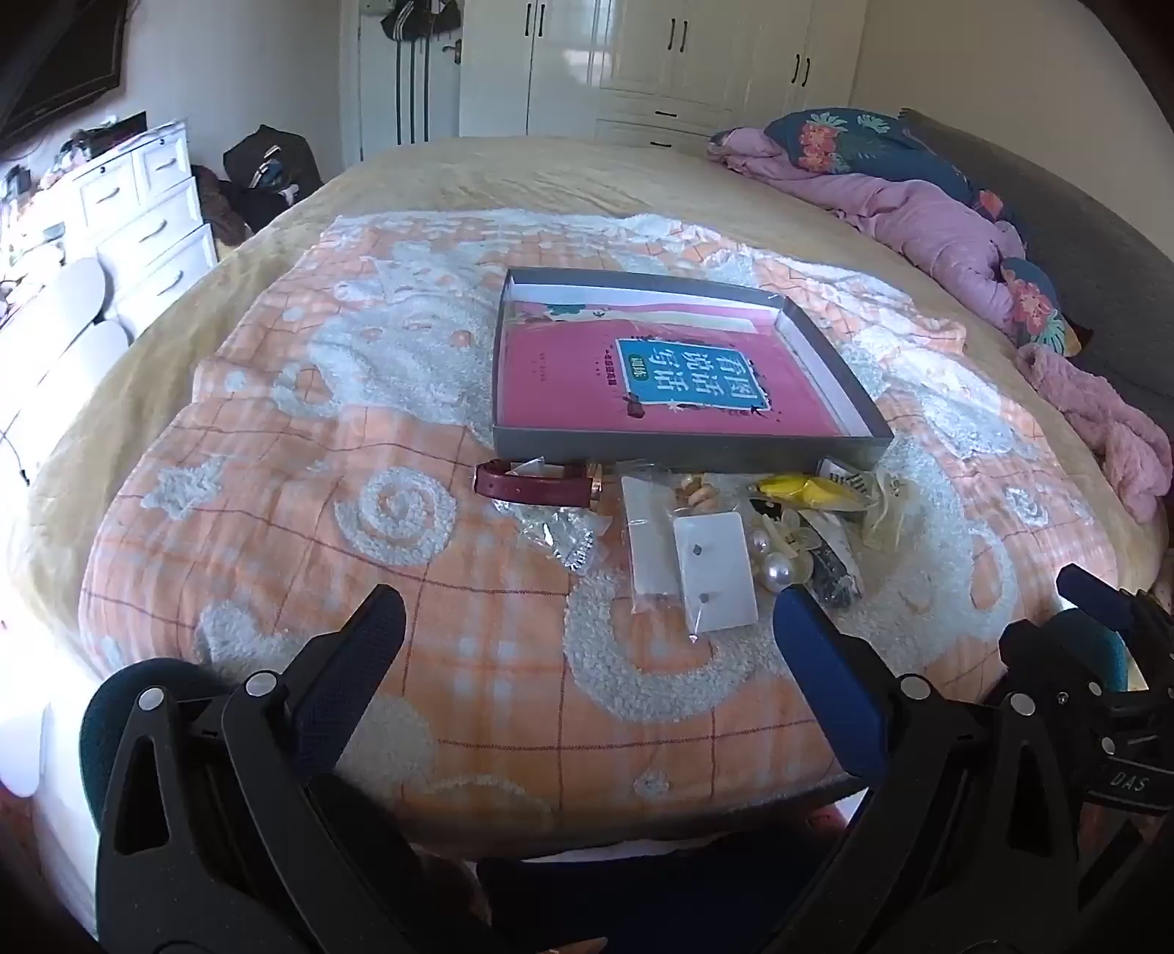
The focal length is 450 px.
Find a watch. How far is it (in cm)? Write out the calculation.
Location: (533, 485)
Opposite edges: (472, 480), (593, 486)
Span in pixels = √((593 − 472)² + (486 − 480)²) = 121 px
Physical span ≈ 6.4 cm
Distance from the camera = focal length × physical span ÷ span in pixels = 450 × 6.4 ÷ 121 = 23.8 cm
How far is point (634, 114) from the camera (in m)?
2.012
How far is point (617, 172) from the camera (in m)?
0.964
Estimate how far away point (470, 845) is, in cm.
16.1
